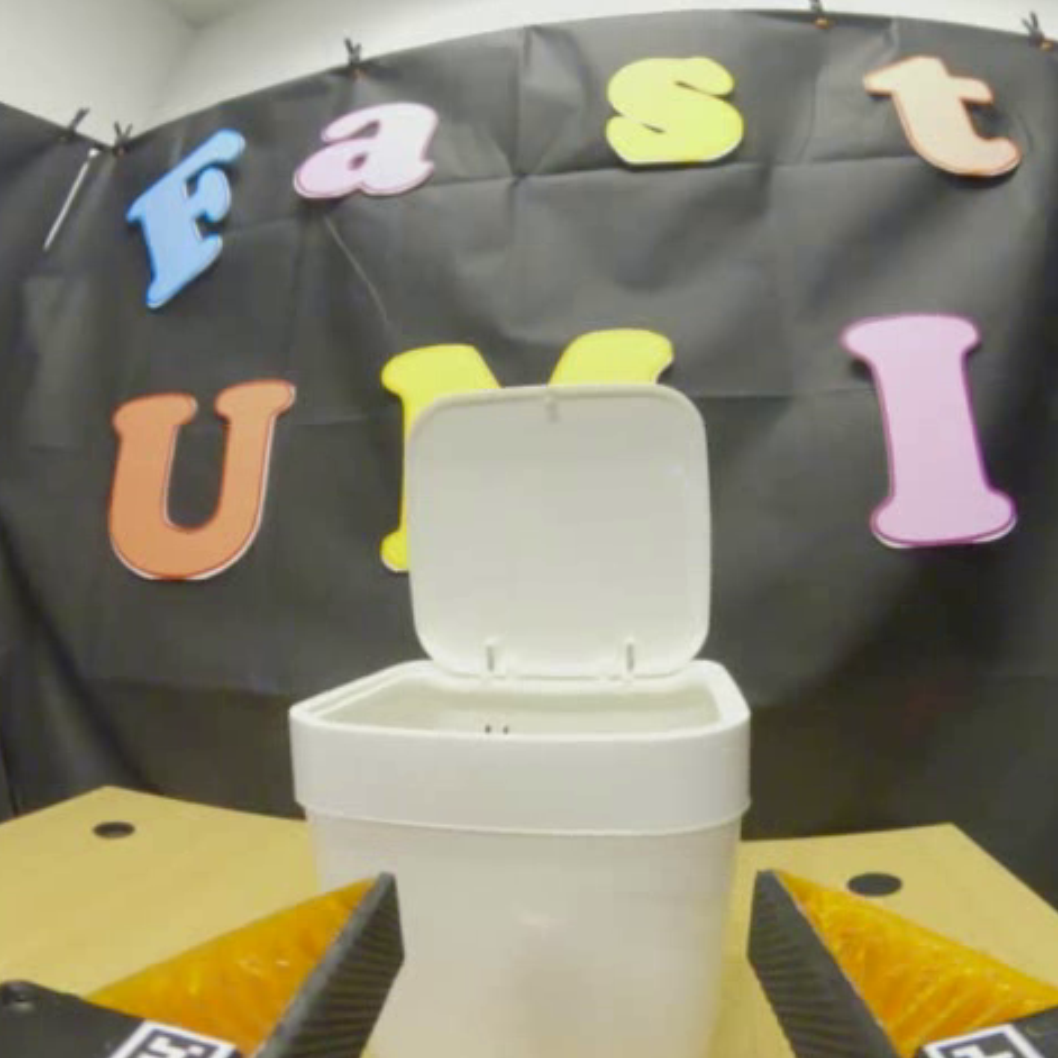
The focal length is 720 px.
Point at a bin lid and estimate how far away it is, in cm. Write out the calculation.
Location: (551, 468)
Edge pixels: (407, 531), (708, 531)
Size in pixels = 708 − 407 = 301 px
Physical size ≈ 19.0 cm
Distance = focal length × physical size / size in pixels = 720 × 19.0 / 301 = 45.4 cm
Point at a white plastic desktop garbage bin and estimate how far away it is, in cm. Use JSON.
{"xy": [522, 771], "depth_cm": 26.4}
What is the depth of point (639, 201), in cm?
81.0
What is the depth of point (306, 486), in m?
0.843
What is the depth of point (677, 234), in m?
0.797
